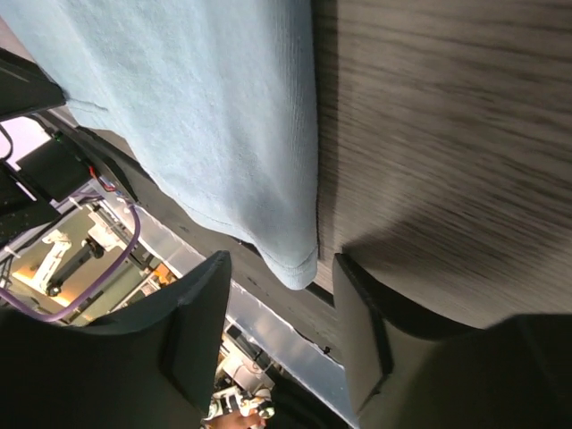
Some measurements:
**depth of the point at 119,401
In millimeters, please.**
56

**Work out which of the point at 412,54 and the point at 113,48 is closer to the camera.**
point at 412,54

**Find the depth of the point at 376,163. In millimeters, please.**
93

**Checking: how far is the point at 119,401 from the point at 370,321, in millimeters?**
52

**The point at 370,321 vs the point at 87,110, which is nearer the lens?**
point at 370,321

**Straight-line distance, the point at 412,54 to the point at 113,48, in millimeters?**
111

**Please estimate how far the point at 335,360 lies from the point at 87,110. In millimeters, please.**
268

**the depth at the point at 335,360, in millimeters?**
292

